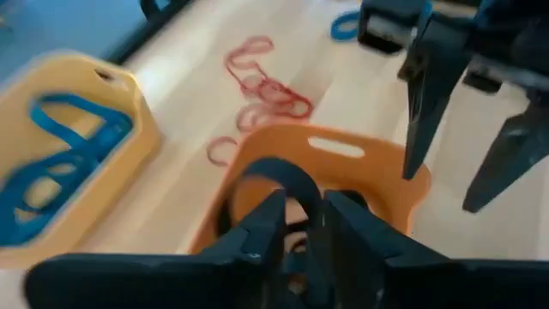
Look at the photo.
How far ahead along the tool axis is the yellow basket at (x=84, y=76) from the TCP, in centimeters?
22.3 centimeters.
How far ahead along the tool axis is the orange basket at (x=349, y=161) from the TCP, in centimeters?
13.0 centimeters.
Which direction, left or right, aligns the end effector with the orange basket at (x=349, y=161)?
Right.
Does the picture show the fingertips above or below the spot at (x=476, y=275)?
Above.
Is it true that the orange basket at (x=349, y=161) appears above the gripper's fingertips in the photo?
Yes.
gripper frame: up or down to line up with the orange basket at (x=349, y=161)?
Down.
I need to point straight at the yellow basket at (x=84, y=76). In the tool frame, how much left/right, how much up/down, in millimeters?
227 millimeters to the left, 35 millimeters up.
